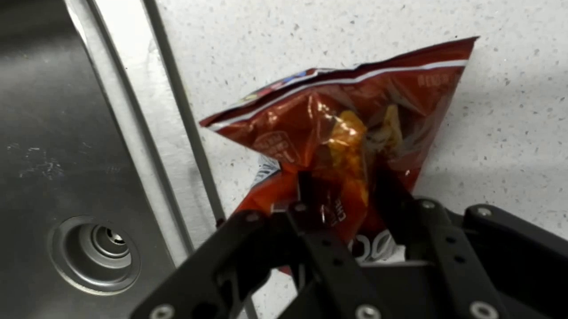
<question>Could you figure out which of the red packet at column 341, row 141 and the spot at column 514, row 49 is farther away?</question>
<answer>The more distant is the spot at column 514, row 49.</answer>
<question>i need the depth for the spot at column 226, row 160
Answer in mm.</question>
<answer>Approximately 211 mm.</answer>
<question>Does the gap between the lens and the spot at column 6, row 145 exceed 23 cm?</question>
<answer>yes</answer>
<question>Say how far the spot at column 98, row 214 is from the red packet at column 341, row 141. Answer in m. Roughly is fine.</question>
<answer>About 0.36 m.</answer>
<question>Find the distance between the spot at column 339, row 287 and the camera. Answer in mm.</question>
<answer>Approximately 77 mm.</answer>
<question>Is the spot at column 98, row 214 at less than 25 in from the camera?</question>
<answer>yes</answer>
